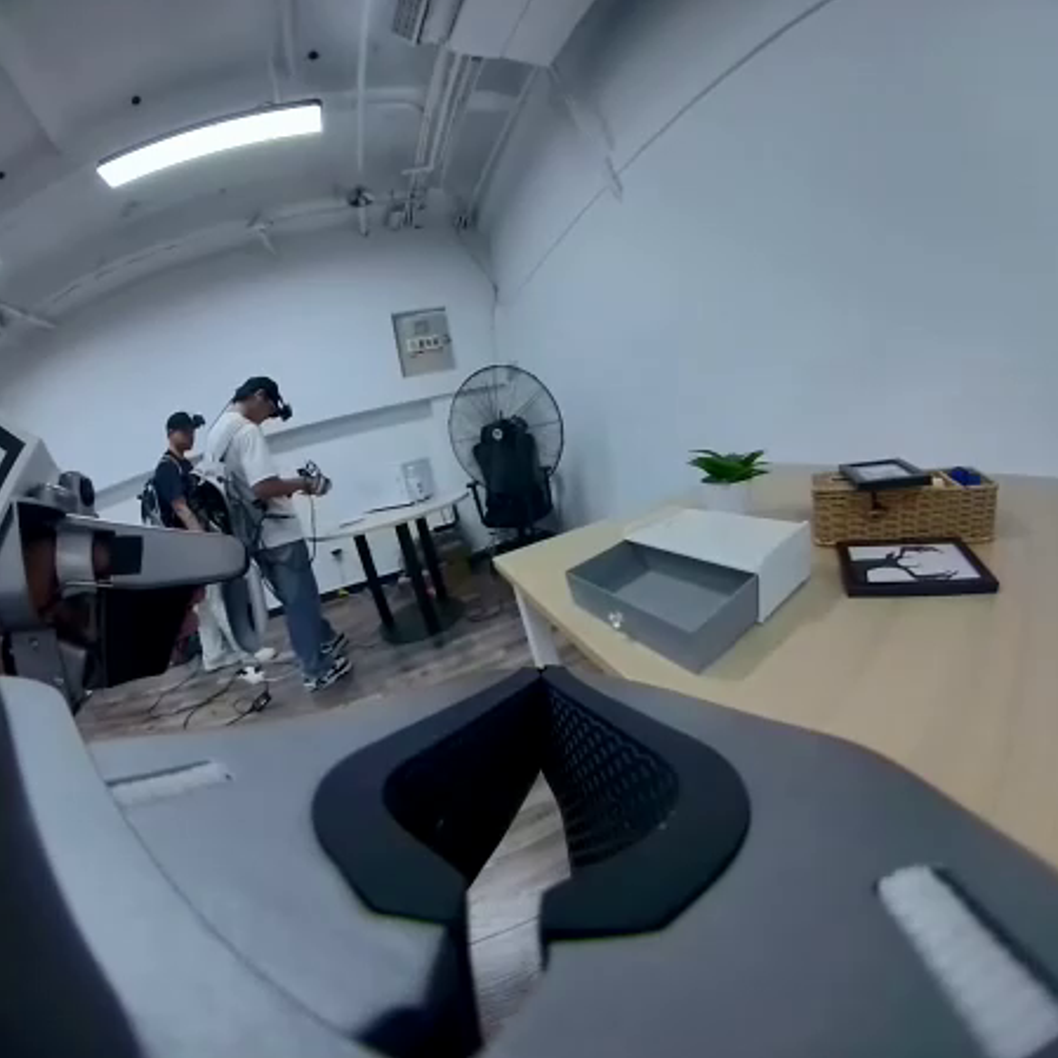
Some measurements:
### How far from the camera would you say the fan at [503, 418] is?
The fan at [503, 418] lies at roughly 2256 mm from the camera.

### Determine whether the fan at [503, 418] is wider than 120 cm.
No

